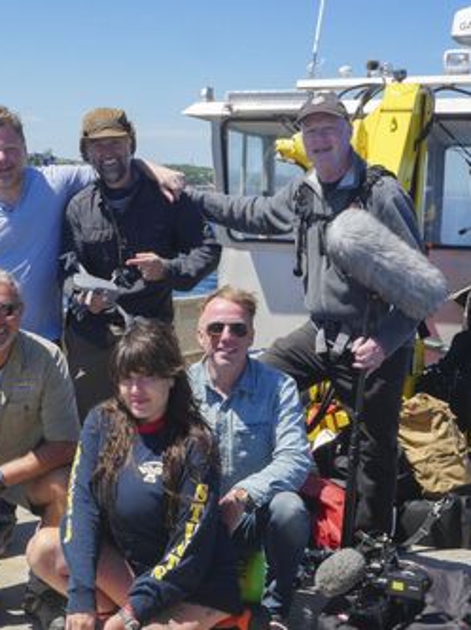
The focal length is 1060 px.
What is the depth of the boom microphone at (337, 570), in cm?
387.5
